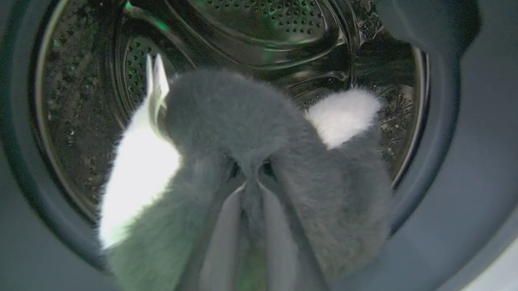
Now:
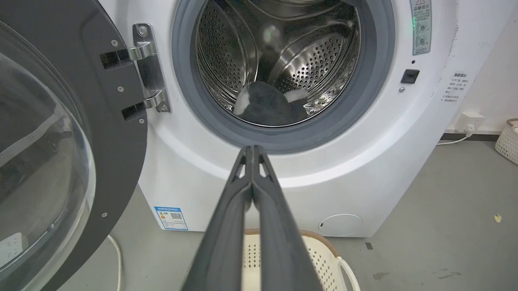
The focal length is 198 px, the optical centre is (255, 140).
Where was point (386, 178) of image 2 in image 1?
out of view
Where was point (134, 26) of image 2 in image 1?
out of view
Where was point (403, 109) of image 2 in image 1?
out of view
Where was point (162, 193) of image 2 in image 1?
out of view
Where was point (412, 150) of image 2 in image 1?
out of view
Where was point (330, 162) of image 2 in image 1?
out of view
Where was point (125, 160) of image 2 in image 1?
out of view
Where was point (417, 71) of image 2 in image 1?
out of view
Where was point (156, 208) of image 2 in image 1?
out of view
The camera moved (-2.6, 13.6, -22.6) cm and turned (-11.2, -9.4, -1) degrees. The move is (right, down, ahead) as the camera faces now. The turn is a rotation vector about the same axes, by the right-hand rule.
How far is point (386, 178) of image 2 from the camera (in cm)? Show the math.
In image 1: out of view, so can't triangulate
Estimated depth ≈ 40.7 cm
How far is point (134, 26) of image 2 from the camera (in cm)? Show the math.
In image 1: out of view, so can't triangulate
Estimated depth ≈ 27.8 cm
